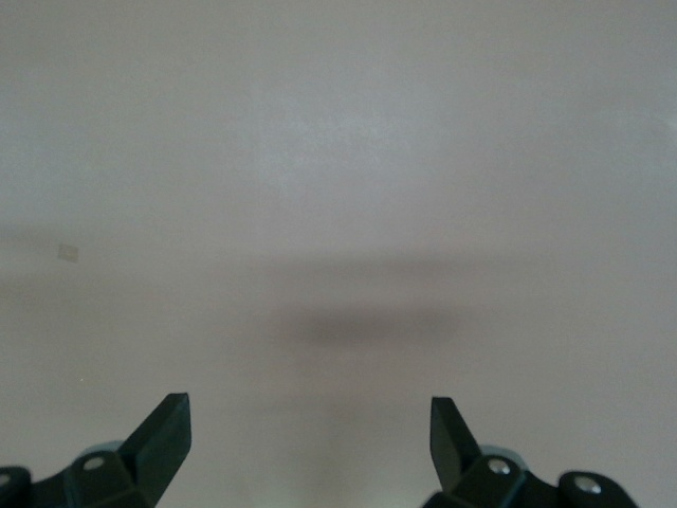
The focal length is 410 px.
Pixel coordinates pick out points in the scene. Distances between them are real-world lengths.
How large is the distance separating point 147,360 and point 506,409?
0.54 meters

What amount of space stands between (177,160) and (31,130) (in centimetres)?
20.6

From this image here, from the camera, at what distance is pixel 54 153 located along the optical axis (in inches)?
22.08

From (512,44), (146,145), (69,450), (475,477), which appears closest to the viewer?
(475,477)

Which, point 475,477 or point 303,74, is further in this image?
point 303,74

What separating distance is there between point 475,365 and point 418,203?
0.818 ft

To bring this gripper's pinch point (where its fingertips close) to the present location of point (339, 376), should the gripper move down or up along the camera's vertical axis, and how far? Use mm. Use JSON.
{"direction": "down", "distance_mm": 117}

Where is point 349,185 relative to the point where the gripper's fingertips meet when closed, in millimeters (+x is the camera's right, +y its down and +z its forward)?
(22, -155, 392)

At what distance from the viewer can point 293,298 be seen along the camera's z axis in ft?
1.91

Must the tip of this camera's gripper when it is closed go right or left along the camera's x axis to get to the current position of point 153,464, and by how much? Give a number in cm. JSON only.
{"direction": "left", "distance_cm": 4.6}

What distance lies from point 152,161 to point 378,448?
52.8 cm

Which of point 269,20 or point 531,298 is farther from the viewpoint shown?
point 531,298

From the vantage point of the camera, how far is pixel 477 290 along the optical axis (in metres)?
0.57

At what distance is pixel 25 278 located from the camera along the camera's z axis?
590 mm

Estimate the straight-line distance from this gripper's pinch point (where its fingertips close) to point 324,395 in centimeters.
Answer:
46.5

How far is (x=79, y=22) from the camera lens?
0.53 metres

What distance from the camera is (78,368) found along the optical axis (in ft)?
2.00

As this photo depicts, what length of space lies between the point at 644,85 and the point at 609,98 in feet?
0.15

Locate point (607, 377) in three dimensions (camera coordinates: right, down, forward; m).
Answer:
(0.387, 0.177, 0.589)

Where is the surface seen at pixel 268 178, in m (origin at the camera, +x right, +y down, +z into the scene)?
(-0.099, -0.105, 0.558)

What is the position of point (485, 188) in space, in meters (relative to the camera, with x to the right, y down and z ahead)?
(0.194, -0.090, 0.552)

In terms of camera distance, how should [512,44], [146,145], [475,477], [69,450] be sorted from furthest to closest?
[69,450] > [146,145] > [512,44] > [475,477]

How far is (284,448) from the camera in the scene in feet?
2.04

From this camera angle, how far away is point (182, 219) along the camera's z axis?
1.871 feet

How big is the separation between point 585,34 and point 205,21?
1.602ft

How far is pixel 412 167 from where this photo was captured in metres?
0.55

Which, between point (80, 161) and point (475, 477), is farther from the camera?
point (80, 161)
